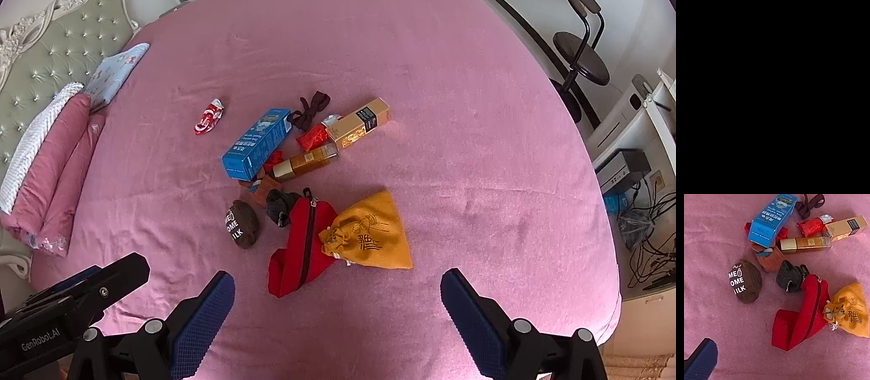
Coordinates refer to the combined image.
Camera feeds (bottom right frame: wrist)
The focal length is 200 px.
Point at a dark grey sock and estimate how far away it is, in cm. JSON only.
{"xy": [791, 277], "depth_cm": 36.4}
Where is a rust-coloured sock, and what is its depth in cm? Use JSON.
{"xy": [769, 258], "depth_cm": 38.6}
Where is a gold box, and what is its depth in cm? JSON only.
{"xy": [846, 227], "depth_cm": 46.0}
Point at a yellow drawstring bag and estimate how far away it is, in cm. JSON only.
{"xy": [850, 311], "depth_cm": 37.9}
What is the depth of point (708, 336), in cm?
34.4
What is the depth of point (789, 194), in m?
0.45
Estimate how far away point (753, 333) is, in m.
0.37
